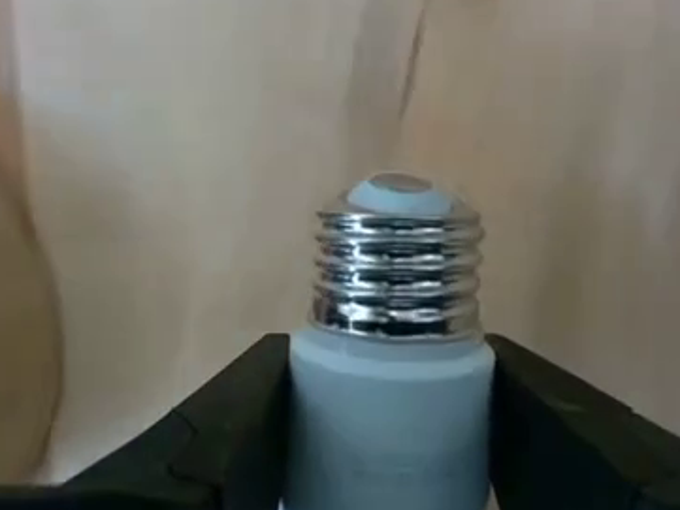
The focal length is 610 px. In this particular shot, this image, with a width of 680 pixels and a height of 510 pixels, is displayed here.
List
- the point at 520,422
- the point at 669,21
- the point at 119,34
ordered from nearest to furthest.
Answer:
the point at 520,422 → the point at 669,21 → the point at 119,34

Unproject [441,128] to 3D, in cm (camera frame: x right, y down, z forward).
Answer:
(2.1, -2.6, 12.5)

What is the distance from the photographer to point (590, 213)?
0.402ft

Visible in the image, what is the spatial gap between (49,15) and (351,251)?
0.099m

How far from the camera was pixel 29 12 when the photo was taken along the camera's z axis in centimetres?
13.7

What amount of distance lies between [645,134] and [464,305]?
0.058 meters

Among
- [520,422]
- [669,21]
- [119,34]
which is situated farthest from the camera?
[119,34]

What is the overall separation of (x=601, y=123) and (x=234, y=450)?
0.309 feet

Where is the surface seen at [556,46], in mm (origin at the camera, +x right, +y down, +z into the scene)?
(42, -40, 117)

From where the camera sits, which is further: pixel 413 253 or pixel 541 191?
pixel 541 191

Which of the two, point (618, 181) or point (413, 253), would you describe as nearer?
point (413, 253)

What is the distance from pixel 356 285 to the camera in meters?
0.087

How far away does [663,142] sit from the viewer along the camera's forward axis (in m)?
0.117

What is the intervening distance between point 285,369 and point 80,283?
0.270ft

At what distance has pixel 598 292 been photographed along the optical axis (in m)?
0.126

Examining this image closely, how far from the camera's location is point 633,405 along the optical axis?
5.09 inches

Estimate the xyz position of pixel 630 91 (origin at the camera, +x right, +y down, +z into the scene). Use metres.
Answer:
(0.055, -0.031, 0.117)

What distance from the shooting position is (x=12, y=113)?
0.143m

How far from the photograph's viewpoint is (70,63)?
0.451 feet

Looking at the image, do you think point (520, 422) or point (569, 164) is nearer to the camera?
point (520, 422)

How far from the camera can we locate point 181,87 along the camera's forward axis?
134mm

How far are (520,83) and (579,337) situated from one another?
2.11 inches

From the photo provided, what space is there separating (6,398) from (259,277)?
6.6 centimetres
